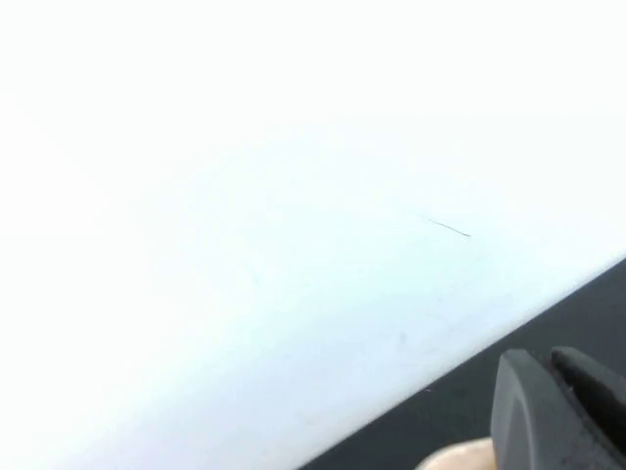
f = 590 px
Prompt: Can you tell if the point at (572,359) is closer to the camera than the point at (566,427)?
Response: no

Prompt: Depth estimate for the point at (547,401), please. (in mm)
Response: The point at (547,401) sits about 89 millimetres away.

Prompt: Please tell me the depth of the point at (557,389) as seen from the camera. (in mm)
Response: The depth is 93 millimetres.

Prompt: Please give distance of the point at (572,359) from the point at (547,401). (in mm)
Response: Looks like 21 millimetres.

Prompt: What is the true 3D distance from the point at (566,427) to the point at (557,389)? (in mm)
Response: Just about 12 millimetres.

